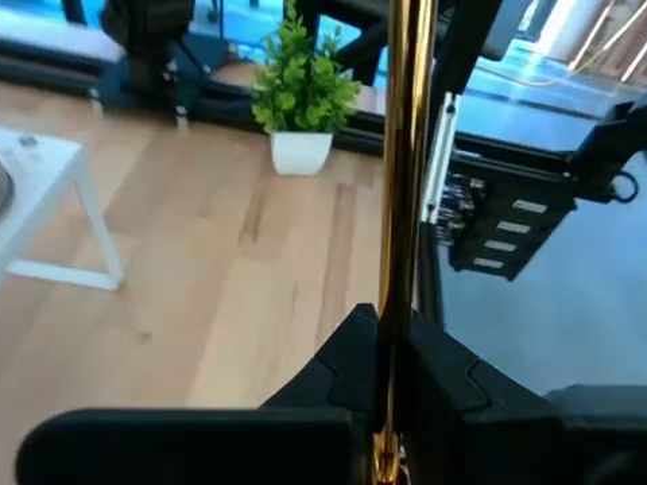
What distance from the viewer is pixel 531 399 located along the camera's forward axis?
0.060 metres

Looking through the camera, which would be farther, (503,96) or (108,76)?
(503,96)

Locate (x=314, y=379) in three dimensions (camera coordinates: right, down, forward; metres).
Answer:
(-0.001, 0.021, 0.067)

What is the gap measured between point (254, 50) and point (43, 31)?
300mm

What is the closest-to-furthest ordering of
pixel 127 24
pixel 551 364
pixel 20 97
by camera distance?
pixel 127 24 < pixel 20 97 < pixel 551 364

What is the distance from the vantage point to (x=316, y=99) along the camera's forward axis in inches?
17.94

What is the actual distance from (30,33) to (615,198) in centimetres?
86.6

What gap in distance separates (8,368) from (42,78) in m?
0.389

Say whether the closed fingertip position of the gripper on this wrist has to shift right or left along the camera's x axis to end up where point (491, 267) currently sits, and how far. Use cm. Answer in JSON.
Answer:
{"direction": "right", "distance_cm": 26.2}

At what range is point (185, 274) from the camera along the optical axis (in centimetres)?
42.3

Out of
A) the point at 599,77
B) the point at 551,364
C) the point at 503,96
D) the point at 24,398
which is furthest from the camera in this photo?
the point at 599,77

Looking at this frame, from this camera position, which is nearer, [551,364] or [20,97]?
[20,97]

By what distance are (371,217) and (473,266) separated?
279 millimetres

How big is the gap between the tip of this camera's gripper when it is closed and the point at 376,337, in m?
0.024

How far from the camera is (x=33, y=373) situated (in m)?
0.345

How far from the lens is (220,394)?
1.168 ft

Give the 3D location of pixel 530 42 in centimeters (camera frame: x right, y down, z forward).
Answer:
(147.0, -142.0, 303.1)

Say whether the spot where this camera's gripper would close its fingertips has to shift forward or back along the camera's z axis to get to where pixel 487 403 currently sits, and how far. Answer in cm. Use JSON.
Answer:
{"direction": "back", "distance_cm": 5.0}

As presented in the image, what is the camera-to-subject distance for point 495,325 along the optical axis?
146.0 cm

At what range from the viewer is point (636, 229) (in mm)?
1945

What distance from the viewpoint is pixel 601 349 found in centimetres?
146.7

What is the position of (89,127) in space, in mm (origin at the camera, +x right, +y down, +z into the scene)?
(-282, -139, 537)

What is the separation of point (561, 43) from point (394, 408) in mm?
3602

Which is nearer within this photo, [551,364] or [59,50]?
[59,50]

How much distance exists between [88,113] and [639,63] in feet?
11.669

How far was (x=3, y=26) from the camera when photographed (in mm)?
634

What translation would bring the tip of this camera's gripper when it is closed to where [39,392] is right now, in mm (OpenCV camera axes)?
(-230, 94, 228)
